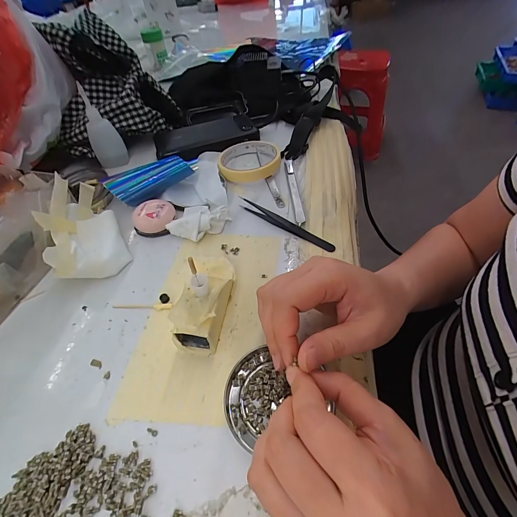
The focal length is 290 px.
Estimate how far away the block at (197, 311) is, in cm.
25.7
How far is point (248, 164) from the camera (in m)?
0.406
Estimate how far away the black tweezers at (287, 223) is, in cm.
33.8
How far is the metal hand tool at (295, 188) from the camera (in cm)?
37.9
